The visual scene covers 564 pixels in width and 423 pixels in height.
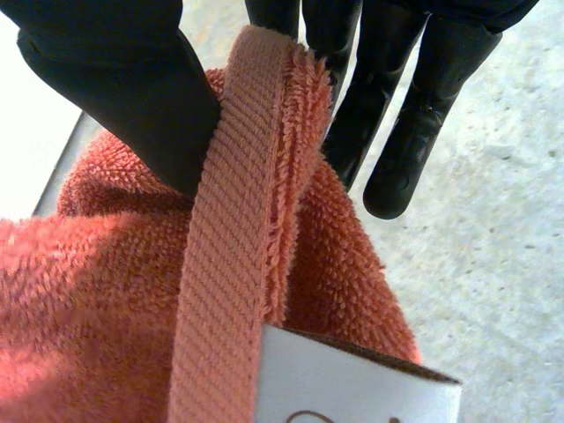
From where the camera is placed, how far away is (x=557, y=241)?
52.2 centimetres

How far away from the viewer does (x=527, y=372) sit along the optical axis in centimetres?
51.5

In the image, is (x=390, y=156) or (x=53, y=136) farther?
(x=53, y=136)

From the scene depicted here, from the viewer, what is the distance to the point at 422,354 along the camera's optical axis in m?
0.563

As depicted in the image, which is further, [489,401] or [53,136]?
[53,136]

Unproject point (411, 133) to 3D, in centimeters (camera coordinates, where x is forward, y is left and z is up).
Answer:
(48.9, -18.7, 10.6)

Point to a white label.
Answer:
[352,380]

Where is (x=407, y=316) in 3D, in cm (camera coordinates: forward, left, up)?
(57.6, -21.4, -18.0)

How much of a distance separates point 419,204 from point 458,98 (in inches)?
7.65

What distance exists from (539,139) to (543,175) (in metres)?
0.058

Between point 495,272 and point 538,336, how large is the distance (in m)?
0.105

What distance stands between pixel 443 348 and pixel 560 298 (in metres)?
0.185

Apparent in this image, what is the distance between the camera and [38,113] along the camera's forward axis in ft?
2.555

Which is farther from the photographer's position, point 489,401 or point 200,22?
point 200,22

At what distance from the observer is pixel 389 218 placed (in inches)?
20.38

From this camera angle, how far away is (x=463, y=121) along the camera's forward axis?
1.916 feet

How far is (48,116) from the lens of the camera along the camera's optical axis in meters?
0.797

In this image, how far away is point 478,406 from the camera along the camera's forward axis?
0.529m
